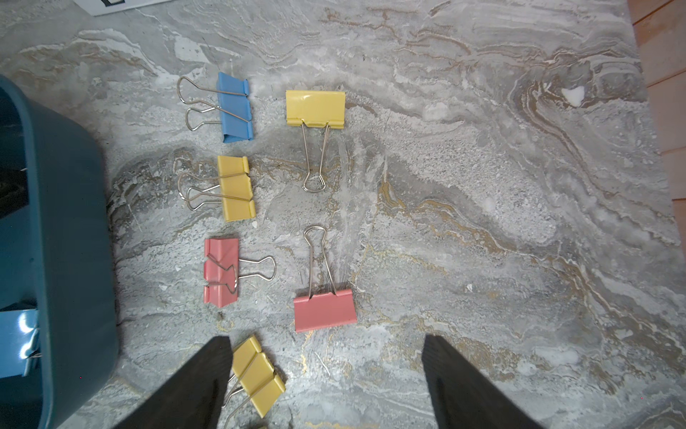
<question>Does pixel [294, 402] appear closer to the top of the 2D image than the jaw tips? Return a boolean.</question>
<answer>false</answer>
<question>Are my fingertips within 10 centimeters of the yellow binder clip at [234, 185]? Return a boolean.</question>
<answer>false</answer>
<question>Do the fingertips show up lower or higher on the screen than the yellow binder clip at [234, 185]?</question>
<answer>lower</answer>
